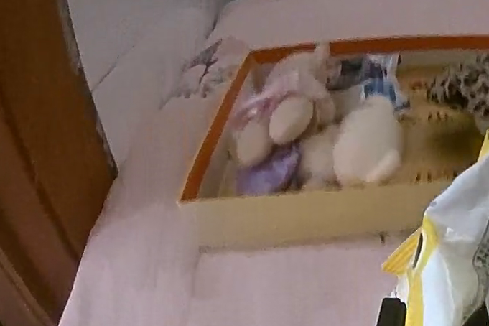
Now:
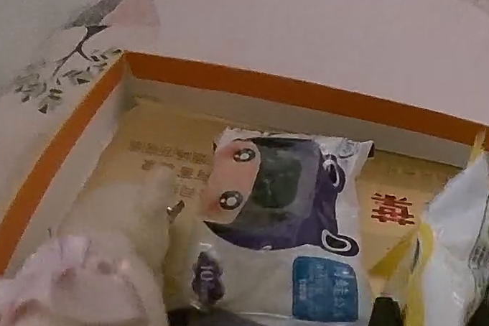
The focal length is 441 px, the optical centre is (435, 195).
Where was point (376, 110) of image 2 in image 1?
[398, 43]
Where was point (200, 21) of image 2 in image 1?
[279, 42]
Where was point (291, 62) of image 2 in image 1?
hidden
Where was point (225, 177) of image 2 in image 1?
[328, 73]
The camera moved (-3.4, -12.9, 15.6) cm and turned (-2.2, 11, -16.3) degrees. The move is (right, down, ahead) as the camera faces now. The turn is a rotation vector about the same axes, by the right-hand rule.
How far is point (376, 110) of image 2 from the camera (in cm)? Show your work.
In image 1: (398, 43)
Lens distortion: too large to triangulate
Depth ≈ 22.6 cm
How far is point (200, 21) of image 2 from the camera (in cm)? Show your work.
In image 1: (279, 42)
Lens distortion: too large to triangulate
Depth ≈ 29.3 cm
